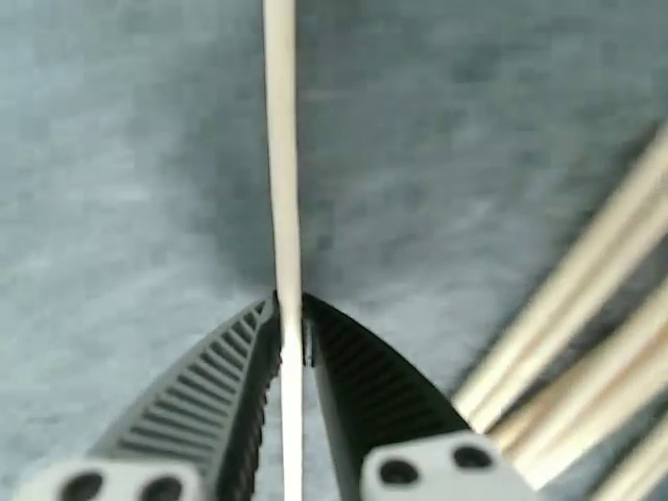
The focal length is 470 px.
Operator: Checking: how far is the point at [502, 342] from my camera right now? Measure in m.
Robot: ~0.130 m
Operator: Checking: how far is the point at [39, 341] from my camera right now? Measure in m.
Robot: ~0.134 m
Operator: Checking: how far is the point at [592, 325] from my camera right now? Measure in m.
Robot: ~0.129 m
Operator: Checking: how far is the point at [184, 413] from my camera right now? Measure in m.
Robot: ~0.087 m
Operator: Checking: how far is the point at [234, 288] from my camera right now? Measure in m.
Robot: ~0.127 m
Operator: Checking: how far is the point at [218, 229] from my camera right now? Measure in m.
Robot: ~0.120 m
